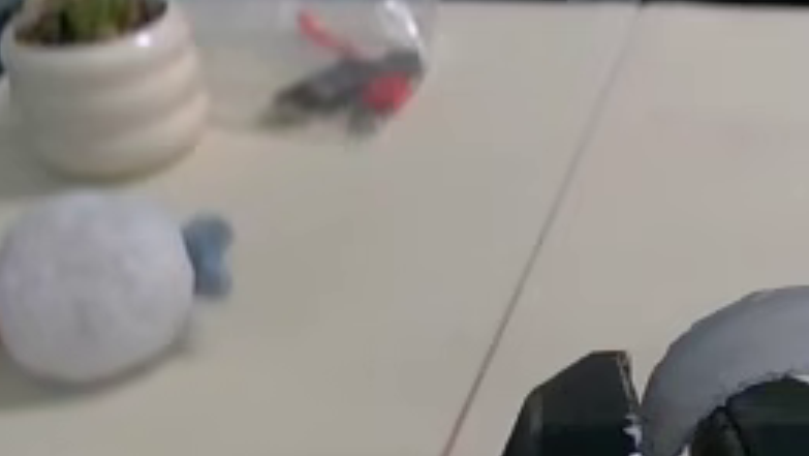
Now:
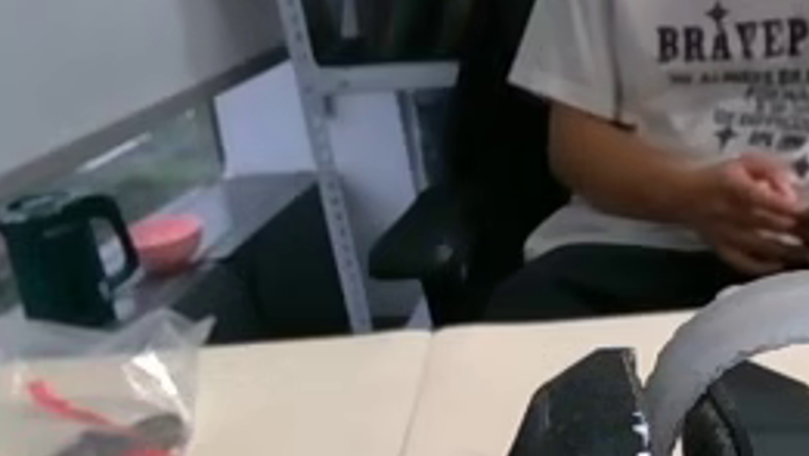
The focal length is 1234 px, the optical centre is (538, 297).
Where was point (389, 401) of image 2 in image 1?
[593, 62]
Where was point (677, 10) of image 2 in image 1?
out of view
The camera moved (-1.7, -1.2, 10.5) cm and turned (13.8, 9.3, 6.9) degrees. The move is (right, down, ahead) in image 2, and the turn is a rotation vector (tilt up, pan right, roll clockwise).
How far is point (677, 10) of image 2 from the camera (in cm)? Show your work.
Same point in image 1: out of view, so can't triangulate
Depth ≈ 119.7 cm
